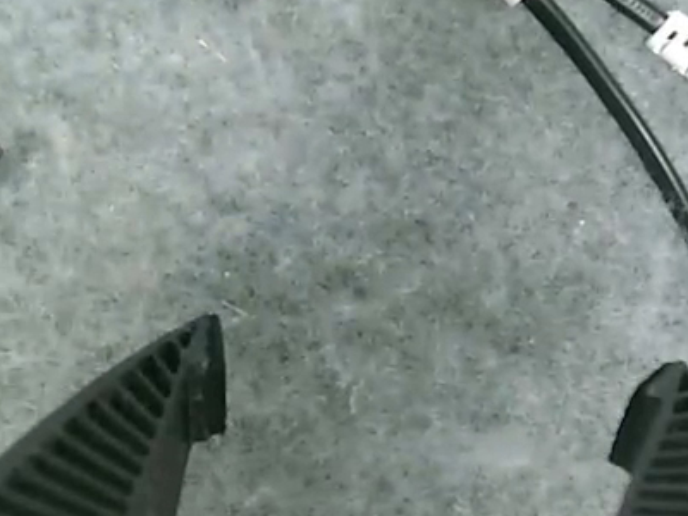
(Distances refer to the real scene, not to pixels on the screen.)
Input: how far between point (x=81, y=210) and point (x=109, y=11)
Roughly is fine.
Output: 4cm
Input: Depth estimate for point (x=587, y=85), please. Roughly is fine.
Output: 17cm
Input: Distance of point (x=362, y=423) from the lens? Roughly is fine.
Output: 15cm
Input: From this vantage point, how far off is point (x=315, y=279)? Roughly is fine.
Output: 15cm
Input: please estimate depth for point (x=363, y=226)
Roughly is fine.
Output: 16cm
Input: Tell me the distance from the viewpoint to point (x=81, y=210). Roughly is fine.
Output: 15cm
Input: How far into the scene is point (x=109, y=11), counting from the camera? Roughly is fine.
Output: 15cm
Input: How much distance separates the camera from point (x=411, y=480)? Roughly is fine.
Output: 15cm
